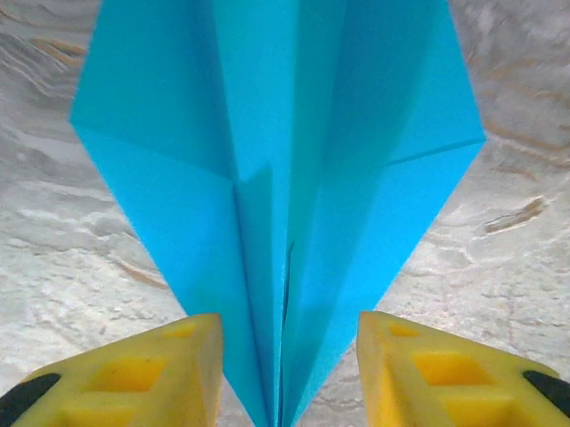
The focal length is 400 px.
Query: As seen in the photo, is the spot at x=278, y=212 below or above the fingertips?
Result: above
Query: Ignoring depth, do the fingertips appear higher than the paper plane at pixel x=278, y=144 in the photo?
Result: no
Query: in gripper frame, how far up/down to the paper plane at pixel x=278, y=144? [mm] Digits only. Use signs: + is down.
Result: -34
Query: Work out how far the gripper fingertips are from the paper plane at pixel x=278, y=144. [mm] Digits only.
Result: 50
